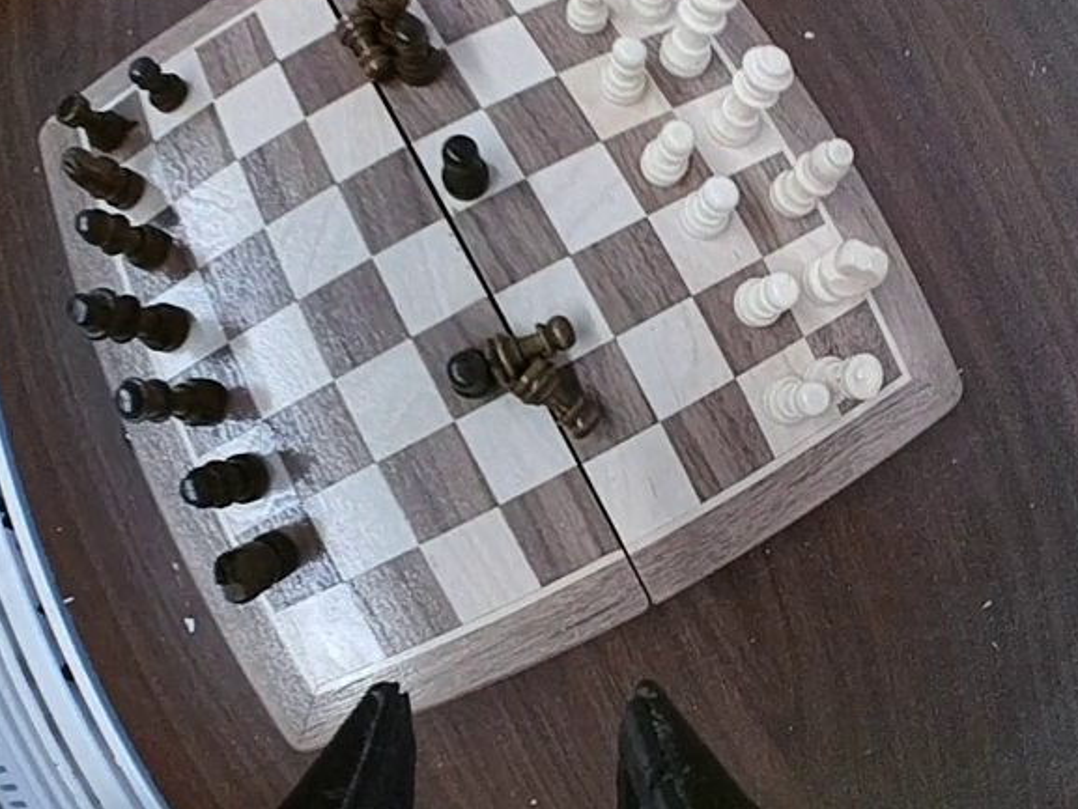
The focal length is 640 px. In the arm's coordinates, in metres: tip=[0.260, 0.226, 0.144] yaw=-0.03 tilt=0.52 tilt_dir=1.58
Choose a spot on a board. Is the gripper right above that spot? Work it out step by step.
Board: at (475, 542)
Where the gripper would land: (519, 574)
Error right in the picture ≈ -0.014 m
Error up in the picture ≈ 0.011 m
Picture right, in the arm's axes = (cos(yaw), sin(yaw)) = (cos(-0.03), sin(-0.03)) = (1.000, -0.030)
Picture up, in the arm's axes = (-sin(yaw), cos(yaw)) = (0.030, 1.000)
Move = error right * picture right + error up * picture up = -0.014 * (1.000, -0.030) + 0.011 * (0.030, 1.000) = (-0.014, 0.011) m
Goal = tip + move = (0.260, 0.226) + (-0.014, 0.011) = (0.246, 0.237) m
Length of the move = sqrt((-0.014)^2 + 0.011^2) = 0.018 m
Lined up (within 0.02 m)? 0.018 < 0.02, so yes
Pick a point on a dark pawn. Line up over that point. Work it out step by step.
Dark pawn: at (197, 402)
Where the gripper would land: (519, 574)
Error right in the picture ≈ -0.106 m
Error up in the picture ≈ 0.056 m
Picture right, in the arm's axes = (cos(yaw), sin(yaw)) = (cos(-0.03), sin(-0.03)) = (1.000, -0.030)
Picture up, in the arm's axes = (-sin(yaw), cos(yaw)) = (0.030, 1.000)
Move = error right * picture right + error up * picture up = -0.106 * (1.000, -0.030) + 0.056 * (0.030, 1.000) = (-0.104, 0.059) m
Goal = tip + move = (0.260, 0.226) + (-0.104, 0.059) = (0.156, 0.285) m
Length of the move = sqrt((-0.104)^2 + 0.059^2) = 0.120 m
Lined up already (within 0.02 m)? 0.120 >= 0.02, so no
